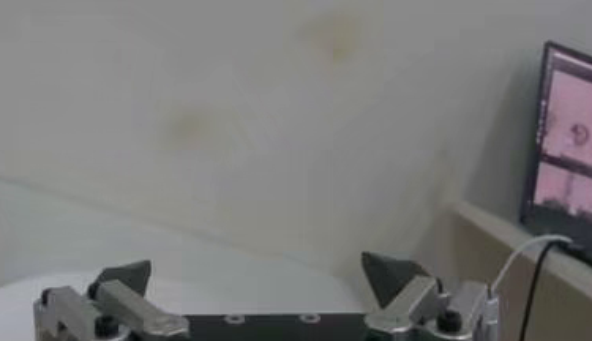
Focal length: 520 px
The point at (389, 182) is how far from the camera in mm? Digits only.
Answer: 778
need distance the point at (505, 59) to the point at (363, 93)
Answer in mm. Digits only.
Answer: 215
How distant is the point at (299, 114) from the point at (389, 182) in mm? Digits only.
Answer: 168
